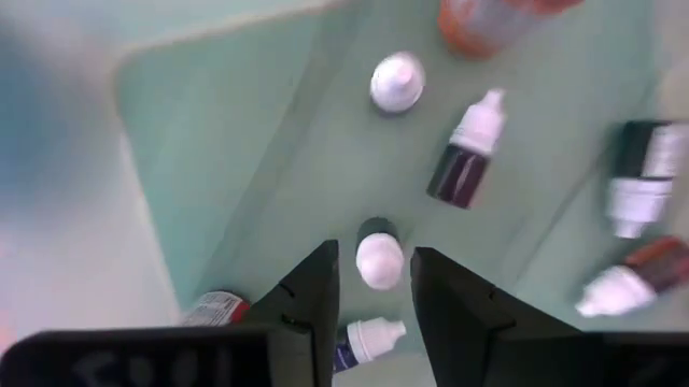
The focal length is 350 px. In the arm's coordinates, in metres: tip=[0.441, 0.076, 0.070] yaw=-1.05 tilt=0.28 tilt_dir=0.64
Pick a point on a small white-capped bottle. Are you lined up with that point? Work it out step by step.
Small white-capped bottle: pixel (379, 256)
Where the gripper would land: (377, 247)
Offset right in the picture ≈ 0.001 m
Offset up in the picture ≈ -0.003 m
Picture right, in the arm's axes = (cos(yaw), sin(yaw)) = (cos(-1.05), sin(-1.05)) = (0.498, -0.867)
Picture up, in the arm's axes = (-sin(yaw), cos(yaw)) = (0.867, 0.498)
Move = offset right × picture right + offset up × picture up = 0.001 × (0.498, -0.867) + (-0.003) × (0.867, 0.498) = (-0.002, -0.002) m
Target = tip + move = (0.441, 0.076) + (-0.002, -0.002) = (0.439, 0.074) m
Distance to move = √((-0.002)² + (-0.002)²) = 0.003 m
Lined up (within 0.02 m)? 0.003 < 0.02, so yes
